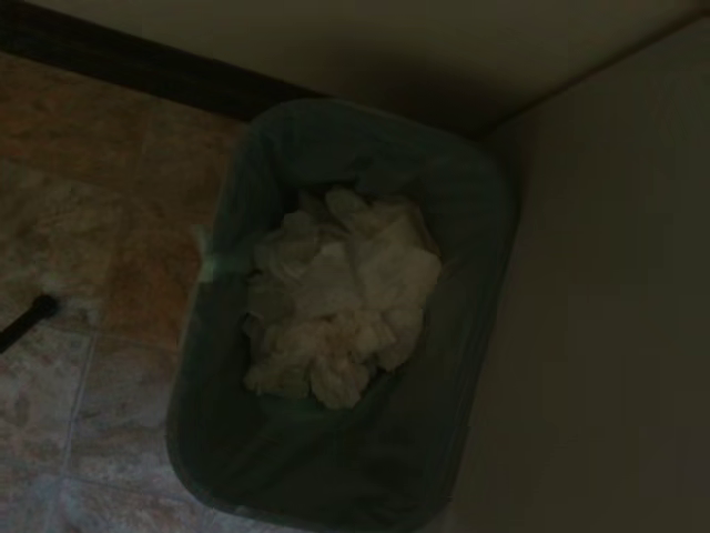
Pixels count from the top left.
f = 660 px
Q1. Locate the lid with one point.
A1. not in this picture

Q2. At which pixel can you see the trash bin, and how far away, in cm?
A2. x=488, y=234, 64.6 centimeters

